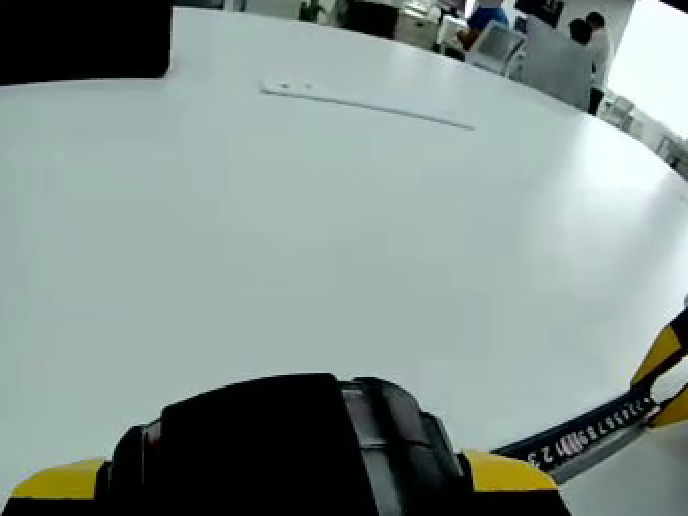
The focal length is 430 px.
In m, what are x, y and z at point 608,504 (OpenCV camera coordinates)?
(0.137, 0.123, 0.157)

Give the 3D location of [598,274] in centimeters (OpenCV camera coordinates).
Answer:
(21.9, 1.4, 31.7)

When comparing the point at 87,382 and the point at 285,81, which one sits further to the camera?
the point at 285,81

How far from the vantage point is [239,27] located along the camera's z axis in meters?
0.641

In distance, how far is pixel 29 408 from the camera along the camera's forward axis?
0.126m

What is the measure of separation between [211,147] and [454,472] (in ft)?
0.925

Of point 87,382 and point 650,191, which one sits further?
point 650,191

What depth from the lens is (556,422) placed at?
19.1cm

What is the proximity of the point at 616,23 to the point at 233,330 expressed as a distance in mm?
6736

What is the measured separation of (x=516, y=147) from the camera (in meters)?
0.494

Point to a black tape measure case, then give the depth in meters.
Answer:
[281, 498], 0.065 meters

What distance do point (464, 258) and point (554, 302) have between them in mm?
73

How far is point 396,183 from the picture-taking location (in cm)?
32.9

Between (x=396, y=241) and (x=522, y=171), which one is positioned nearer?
(x=396, y=241)

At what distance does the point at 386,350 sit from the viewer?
201 millimetres

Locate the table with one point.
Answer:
(285, 227)

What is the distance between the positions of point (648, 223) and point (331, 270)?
47.9cm

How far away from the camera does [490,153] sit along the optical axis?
44.6 centimetres

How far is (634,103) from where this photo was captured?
4326 millimetres
